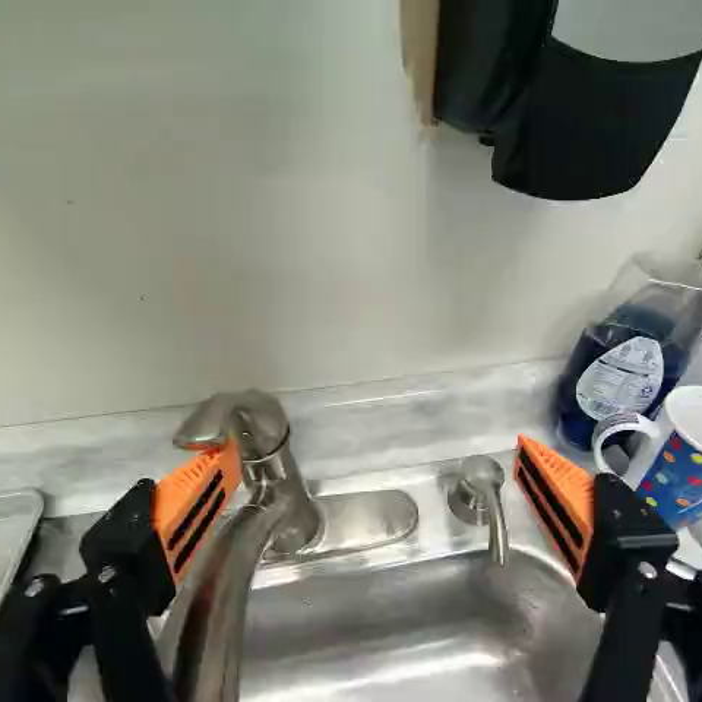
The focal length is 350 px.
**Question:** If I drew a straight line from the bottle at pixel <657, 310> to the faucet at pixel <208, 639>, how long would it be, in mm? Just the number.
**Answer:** 361

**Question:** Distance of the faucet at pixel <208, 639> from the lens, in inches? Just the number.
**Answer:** 5.2

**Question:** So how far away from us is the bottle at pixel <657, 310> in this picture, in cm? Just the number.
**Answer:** 28.1

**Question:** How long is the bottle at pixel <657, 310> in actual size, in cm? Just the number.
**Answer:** 21.1

